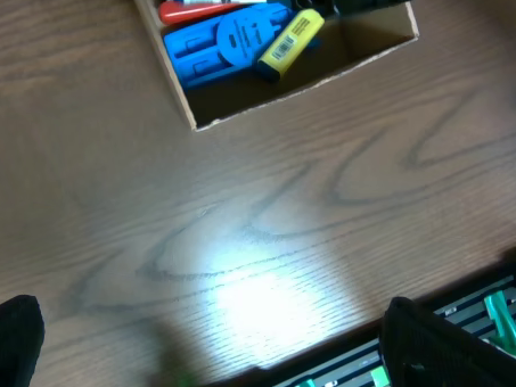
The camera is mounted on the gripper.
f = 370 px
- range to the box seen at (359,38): 36 cm
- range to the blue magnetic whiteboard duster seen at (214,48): 34 cm
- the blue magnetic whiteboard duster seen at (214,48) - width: 5 cm
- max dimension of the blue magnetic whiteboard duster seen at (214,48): 12 cm
